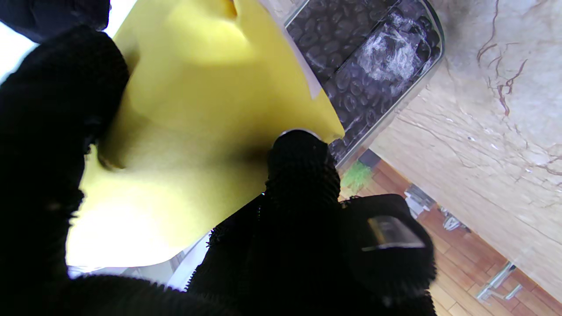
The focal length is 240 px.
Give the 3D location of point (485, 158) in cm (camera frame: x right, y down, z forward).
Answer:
(20.4, -0.8, 22.9)

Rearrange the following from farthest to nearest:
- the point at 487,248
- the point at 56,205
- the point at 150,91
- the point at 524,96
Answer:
the point at 487,248, the point at 524,96, the point at 150,91, the point at 56,205

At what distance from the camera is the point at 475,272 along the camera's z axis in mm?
493

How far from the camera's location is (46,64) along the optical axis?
3.20 inches

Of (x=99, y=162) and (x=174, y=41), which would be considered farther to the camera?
(x=99, y=162)

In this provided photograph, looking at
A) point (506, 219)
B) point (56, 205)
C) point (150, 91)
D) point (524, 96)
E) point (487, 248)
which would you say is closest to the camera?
point (56, 205)

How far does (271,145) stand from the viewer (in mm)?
122

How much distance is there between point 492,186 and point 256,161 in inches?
11.18

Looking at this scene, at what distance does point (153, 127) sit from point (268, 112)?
51mm

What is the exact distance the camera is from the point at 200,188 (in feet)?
0.429

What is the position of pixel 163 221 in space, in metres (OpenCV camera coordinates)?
(-0.065, 0.033, 0.141)

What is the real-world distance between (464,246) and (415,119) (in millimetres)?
415

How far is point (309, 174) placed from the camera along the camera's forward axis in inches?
3.75

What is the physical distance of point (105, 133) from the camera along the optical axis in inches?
4.10

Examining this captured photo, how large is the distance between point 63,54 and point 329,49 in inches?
4.94

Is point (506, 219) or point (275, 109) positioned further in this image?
point (506, 219)

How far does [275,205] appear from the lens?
0.096 metres

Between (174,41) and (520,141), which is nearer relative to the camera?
(174,41)

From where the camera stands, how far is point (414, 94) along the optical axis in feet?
0.556

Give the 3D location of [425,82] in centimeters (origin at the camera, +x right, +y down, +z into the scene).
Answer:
(10.8, -5.9, 16.9)

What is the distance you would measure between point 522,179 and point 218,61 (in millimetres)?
278

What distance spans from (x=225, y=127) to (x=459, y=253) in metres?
0.614

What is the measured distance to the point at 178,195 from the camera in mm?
131
